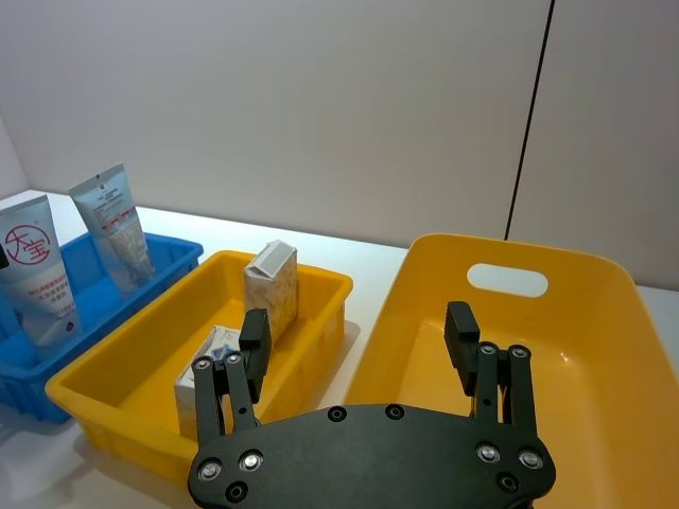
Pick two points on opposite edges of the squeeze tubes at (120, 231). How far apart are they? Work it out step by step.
Physical size ≈ 5.3 cm
Edges: (95, 243), (140, 222)
Apparent size = √((140 − 95)² + (243 − 222)²) = 50 px
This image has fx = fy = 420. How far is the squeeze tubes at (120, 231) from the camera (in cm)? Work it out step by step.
Distance from the camera = focal length × physical size ÷ apparent size = 420 × 5.3 ÷ 50 = 44.5 cm
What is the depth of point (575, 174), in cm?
52.8
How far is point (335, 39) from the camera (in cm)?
53.2
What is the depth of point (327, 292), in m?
0.468
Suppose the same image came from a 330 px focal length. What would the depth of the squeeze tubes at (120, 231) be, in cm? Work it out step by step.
Distance from the camera = focal length × physical size ÷ apparent size = 330 × 5.3 ÷ 50 = 35.0 cm
